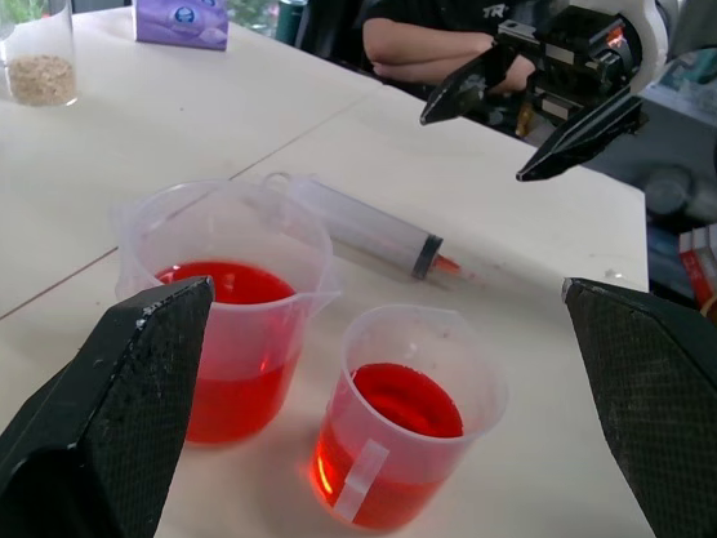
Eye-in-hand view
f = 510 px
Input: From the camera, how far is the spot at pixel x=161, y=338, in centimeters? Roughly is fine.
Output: 7 cm.
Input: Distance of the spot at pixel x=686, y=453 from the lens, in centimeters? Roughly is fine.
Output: 7 cm.
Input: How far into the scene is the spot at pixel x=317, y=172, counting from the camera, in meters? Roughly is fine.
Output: 0.50 m.
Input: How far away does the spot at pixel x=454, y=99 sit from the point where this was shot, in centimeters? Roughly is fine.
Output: 32 cm.
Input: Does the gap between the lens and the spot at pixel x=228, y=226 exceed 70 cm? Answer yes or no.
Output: No.
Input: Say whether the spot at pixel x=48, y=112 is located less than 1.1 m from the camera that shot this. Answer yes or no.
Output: Yes.
